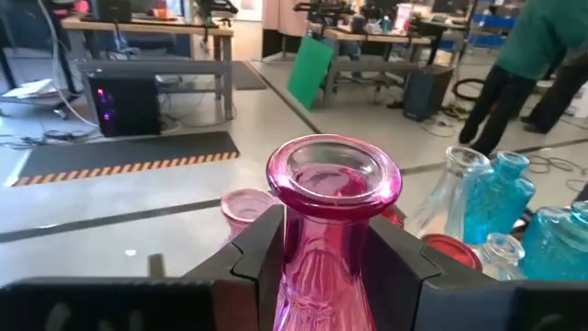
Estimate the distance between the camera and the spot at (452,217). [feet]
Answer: 0.9 feet
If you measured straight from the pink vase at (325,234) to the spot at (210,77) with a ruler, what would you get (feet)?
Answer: 11.2 feet
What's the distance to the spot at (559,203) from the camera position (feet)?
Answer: 7.5 feet
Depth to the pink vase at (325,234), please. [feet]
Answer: 0.3 feet
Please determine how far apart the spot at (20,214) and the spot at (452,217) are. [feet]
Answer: 7.1 feet
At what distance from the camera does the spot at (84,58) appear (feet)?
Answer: 7.8 feet
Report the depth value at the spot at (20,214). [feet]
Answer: 5.4 feet
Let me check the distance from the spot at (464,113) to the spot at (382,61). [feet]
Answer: 4.3 feet
